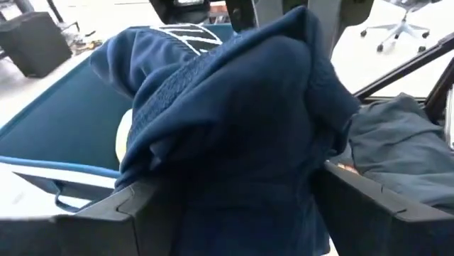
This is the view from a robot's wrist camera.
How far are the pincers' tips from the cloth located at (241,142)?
1.1 inches.
